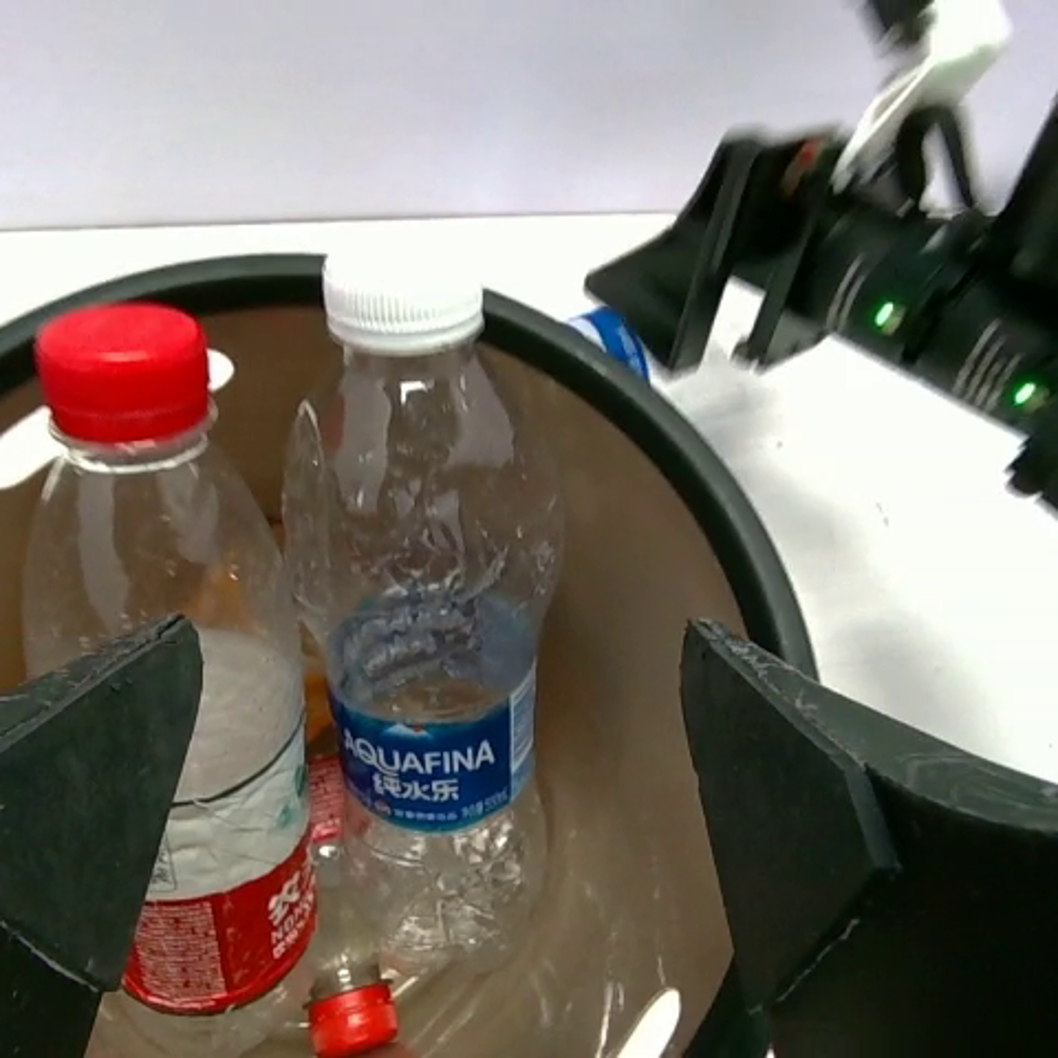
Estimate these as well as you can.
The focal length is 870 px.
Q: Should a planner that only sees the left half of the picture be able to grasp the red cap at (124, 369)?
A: Yes.
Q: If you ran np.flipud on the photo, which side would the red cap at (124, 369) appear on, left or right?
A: Left.
